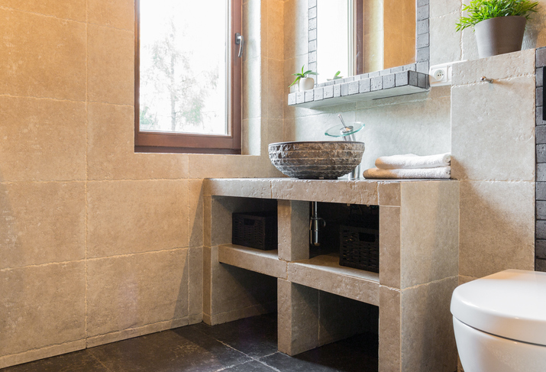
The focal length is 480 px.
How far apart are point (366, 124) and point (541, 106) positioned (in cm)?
90

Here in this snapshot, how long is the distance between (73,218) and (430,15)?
177 cm

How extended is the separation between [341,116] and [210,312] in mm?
1204

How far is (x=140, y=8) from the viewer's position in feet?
7.68

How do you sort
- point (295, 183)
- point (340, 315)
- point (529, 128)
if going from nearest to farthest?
point (529, 128) → point (295, 183) → point (340, 315)

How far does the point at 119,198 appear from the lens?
2.15 metres

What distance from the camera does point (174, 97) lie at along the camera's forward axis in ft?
8.18

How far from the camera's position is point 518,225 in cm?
167

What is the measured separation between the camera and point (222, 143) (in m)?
2.70

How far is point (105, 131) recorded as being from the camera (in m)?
2.09

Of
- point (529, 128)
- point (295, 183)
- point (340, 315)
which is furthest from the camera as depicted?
point (340, 315)

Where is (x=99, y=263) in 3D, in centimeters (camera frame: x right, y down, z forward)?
(-78, 34, 210)

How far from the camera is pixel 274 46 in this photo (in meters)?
2.79

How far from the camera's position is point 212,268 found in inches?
95.1

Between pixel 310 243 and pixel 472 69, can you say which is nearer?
pixel 472 69

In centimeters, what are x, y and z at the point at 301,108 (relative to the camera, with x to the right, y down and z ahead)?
(15, -45, 275)

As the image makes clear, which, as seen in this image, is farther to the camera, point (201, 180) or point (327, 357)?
point (201, 180)

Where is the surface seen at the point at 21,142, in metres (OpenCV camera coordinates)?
(-1.02, -0.18, 1.86)

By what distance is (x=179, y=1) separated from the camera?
2511 mm

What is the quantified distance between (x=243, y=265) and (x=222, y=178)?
0.46m

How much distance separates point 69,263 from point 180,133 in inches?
34.5

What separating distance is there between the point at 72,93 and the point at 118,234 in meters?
0.66

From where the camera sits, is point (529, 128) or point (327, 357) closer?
point (529, 128)
